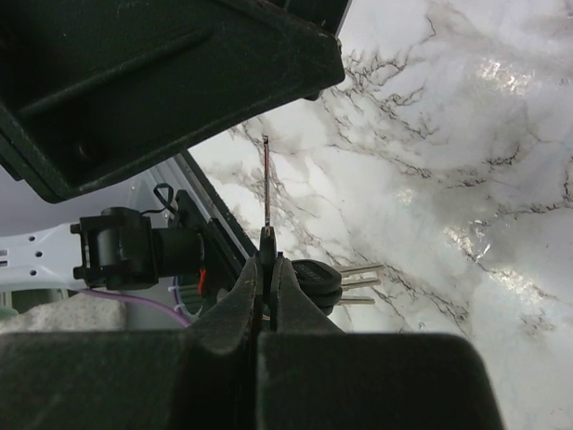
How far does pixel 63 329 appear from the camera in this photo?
2.082 feet

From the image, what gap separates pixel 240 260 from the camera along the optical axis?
16.74 inches

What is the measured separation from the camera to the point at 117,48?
0.286 feet

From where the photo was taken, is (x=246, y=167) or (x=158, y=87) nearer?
(x=158, y=87)

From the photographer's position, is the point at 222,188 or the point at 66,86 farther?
the point at 222,188

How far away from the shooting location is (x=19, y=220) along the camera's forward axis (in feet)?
2.041

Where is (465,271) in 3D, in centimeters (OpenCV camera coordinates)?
(11.4, 3.6, 22.9)

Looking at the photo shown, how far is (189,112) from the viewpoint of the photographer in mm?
98

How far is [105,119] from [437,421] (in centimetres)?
9.9

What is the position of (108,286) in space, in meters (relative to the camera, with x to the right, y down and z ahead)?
(-0.188, 0.075, 0.382)

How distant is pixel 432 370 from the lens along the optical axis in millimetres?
32

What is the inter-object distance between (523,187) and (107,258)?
1.199ft

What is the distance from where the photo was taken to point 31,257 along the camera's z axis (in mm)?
349

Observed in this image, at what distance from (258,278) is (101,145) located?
0.196ft

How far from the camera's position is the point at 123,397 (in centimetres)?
3.1

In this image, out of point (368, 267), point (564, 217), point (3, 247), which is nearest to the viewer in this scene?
point (564, 217)

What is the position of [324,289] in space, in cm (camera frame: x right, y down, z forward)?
(1.7, 3.3, 16.3)

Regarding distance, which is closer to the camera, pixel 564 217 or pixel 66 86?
pixel 66 86

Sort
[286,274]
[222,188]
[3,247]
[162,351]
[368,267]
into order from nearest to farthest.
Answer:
[162,351]
[286,274]
[368,267]
[3,247]
[222,188]

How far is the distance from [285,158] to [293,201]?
45 millimetres

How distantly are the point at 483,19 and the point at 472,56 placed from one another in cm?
2.2

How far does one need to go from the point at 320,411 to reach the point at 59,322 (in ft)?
2.460

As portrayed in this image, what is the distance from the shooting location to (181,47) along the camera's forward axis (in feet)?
0.288
